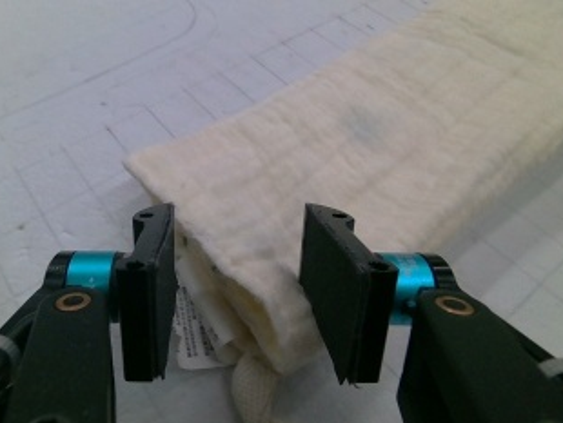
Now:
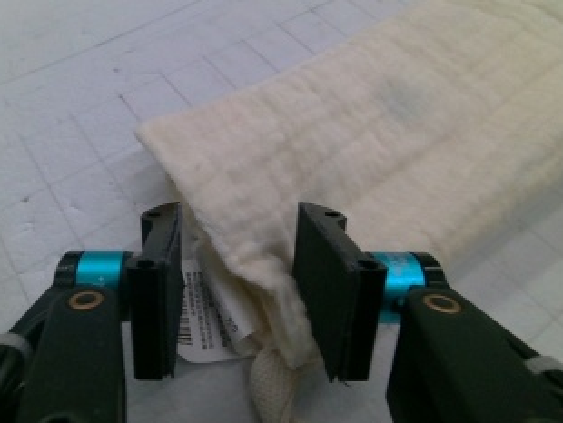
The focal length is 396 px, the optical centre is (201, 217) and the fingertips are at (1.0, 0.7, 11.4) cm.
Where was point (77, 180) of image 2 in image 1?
[69, 208]
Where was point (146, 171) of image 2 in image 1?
[133, 198]
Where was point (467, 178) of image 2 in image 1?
[432, 190]
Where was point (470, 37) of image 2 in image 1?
[422, 66]
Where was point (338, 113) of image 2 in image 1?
[309, 140]
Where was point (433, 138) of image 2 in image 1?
[396, 158]
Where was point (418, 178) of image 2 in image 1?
[389, 192]
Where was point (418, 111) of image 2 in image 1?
[381, 135]
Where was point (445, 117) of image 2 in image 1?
[406, 138]
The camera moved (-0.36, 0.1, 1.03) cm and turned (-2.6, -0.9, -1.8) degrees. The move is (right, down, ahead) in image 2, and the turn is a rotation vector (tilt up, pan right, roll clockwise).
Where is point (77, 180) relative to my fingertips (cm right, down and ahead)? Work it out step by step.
In image 1: (69, 208)
Lens distortion: small
Without the rotation = (69, 208) rotated by (2.6, 0.9, 1.8) degrees = (76, 186)
Disparity in y = 186 - 180 = 6 px, too small to triangulate
Depth ~ 13.2 cm
Right of the camera = (x - centre x) * depth / focal length = (77 - 201) * 13.2 / 396 = -4.1 cm
Down from the camera = (y - centre y) * depth / focal length = (180 - 217) * 13.2 / 396 = -1.2 cm
From the fingertips = (right, down, depth) - fingertips = (-4.1, -1.2, 13.2) - (1.0, 0.7, 11.4) = (-5.1, -1.9, 1.8) cm
Is that point where the fingertips would close? no
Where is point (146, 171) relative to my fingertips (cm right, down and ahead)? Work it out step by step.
In image 1: (133, 198)
Lens distortion: small
Without the rotation = (133, 198) rotated by (2.6, 0.9, 1.8) degrees = (140, 178)
Disparity in y = 178 - 171 = 7 px, too small to triangulate
Depth ~ 13.3 cm
Right of the camera = (x - centre x) * depth / focal length = (146 - 201) * 13.3 / 396 = -1.8 cm
Down from the camera = (y - centre y) * depth / focal length = (171 - 217) * 13.3 / 396 = -1.5 cm
From the fingertips = (right, down, depth) - fingertips = (-1.8, -1.5, 13.3) - (1.0, 0.7, 11.4) = (-2.8, -2.2, 1.9) cm
Is that point where the fingertips would close? no
